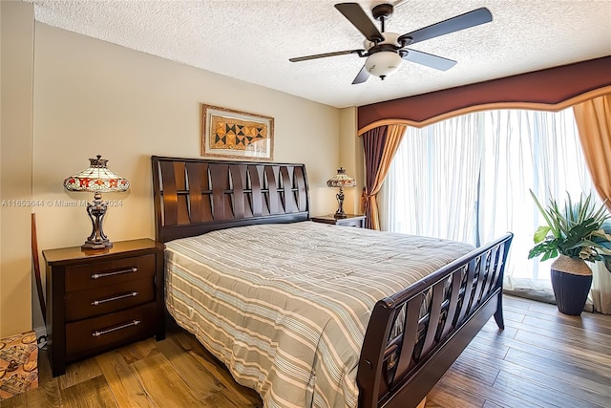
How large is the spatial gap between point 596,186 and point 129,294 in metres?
4.39

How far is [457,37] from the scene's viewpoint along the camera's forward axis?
258 cm

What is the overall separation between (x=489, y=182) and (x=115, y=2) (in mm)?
4106

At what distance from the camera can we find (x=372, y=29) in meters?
1.92

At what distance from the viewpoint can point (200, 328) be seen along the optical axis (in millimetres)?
1961

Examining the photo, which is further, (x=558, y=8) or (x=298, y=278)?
(x=558, y=8)

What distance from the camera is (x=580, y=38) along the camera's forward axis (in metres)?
2.60

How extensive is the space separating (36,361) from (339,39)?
319cm

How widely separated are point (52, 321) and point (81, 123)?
1.54 metres

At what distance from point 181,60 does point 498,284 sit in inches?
142

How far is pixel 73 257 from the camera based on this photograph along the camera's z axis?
6.88ft

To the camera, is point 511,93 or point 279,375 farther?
point 511,93

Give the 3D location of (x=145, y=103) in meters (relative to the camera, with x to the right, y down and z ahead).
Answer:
(-1.51, -0.95, 2.91)

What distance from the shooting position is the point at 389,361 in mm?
1353

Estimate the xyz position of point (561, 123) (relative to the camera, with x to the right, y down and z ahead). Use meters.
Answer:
(2.77, -0.87, 3.33)

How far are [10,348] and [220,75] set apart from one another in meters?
2.93

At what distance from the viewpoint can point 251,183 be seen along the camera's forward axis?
3.64 metres

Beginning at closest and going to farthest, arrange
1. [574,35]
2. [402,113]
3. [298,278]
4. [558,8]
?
[298,278] → [558,8] → [574,35] → [402,113]

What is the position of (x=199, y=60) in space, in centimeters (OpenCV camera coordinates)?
(-106, -143, 308)

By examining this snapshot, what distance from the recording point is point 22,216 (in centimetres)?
218

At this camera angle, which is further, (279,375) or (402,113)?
(402,113)

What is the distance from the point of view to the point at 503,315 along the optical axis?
306 cm

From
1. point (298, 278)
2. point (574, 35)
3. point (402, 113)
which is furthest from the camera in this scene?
point (402, 113)
